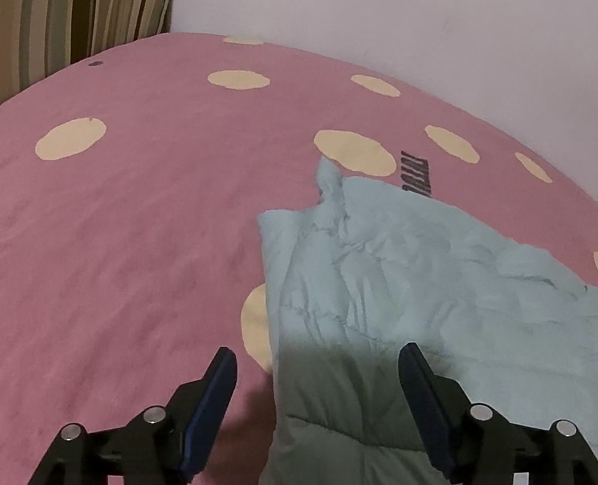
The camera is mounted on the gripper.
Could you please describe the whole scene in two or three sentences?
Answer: A pale blue quilted cloth lies on a pink surface with cream spots, in front of a plain light wall. Two dark gripper fingers reach in from the bottom of the view, and some striped fabric can be seen in the top left corner.
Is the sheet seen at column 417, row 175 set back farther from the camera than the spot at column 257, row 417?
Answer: yes
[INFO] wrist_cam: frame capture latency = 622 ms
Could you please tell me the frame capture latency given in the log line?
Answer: The frame capture latency is 622 ms.
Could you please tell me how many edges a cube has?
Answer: A cube has twelve edges.
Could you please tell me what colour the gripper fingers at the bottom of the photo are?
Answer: The gripper fingers are black.
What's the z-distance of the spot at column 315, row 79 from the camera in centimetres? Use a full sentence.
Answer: The spot at column 315, row 79 is at a depth of 53.9 cm.
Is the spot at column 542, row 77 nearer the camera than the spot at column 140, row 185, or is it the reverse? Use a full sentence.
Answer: Looking at the spot at column 542, row 77 and the spot at column 140, row 185, the camera sits closer to the spot at column 140, row 185.
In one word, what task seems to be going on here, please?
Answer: Folding
